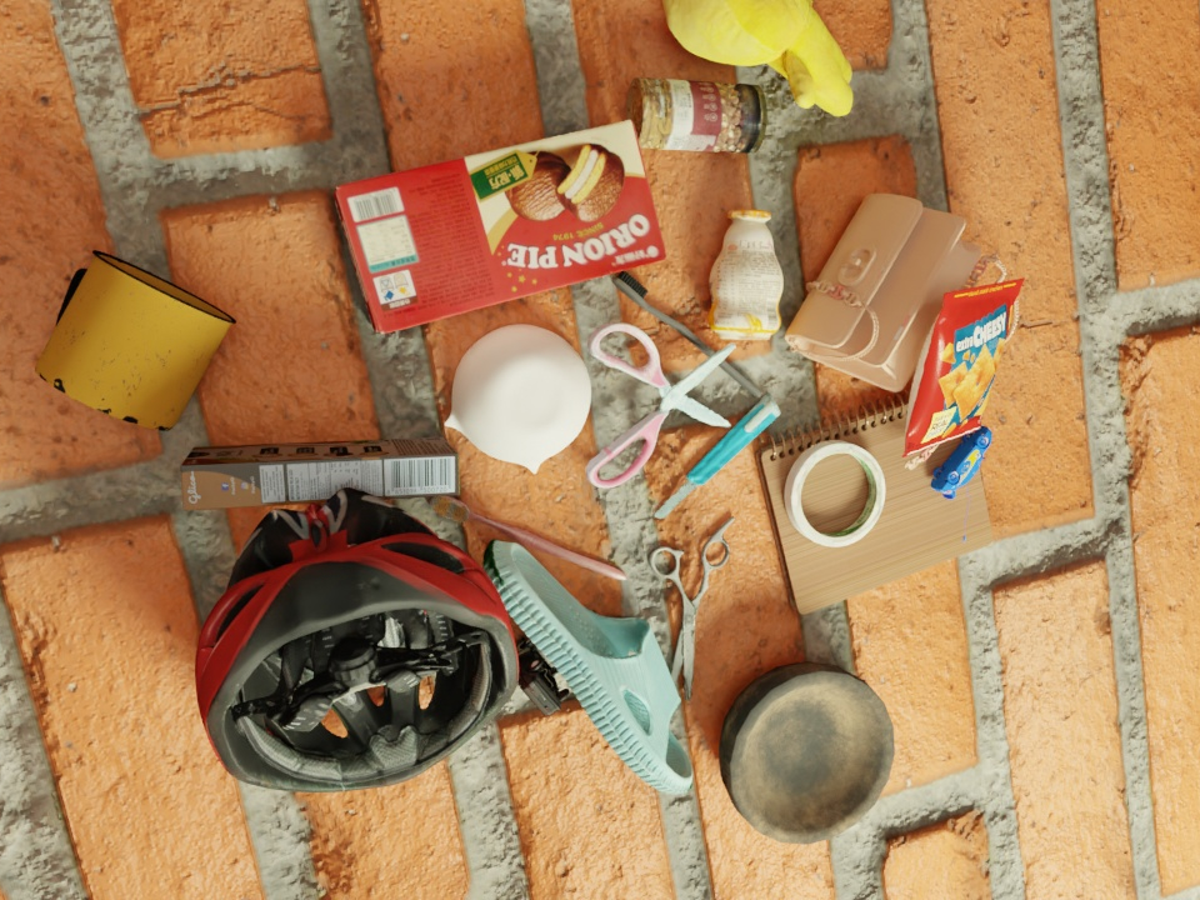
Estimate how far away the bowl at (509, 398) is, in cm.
92.6
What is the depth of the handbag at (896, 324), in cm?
103.0
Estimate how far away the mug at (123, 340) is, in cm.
80.8
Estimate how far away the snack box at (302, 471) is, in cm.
85.7
